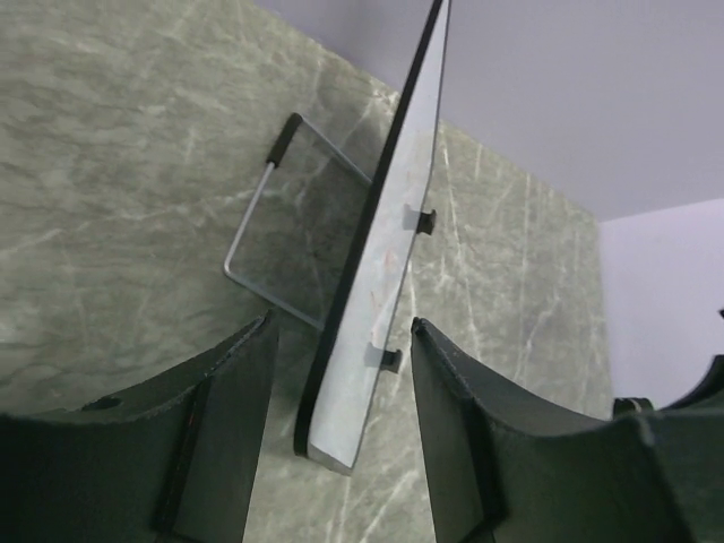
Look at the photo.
> Is the gap between the camera and the point at (294, 343) smaller than 23 centimeters? (yes/no)
No
> Find the depth of the point at (559, 158).
66.6 centimeters, roughly.
> The point at (210, 514) — depth?
Approximately 8.8 centimeters.
> depth check: the point at (618, 353) vs the point at (425, 50), which is farther
The point at (618, 353), by depth.
> Which one is closer to the lens, the point at (643, 295) or the point at (91, 20), in this image?
The point at (91, 20) is closer.
> dist the point at (559, 158) to the point at (643, 295)?
Just about 42.7 centimeters.
> how far away is the point at (91, 20) from the point at (618, 353)
About 101.5 centimeters.
> How far off is the point at (294, 343) from the point at (210, 514)?
About 25.4 centimeters apart.
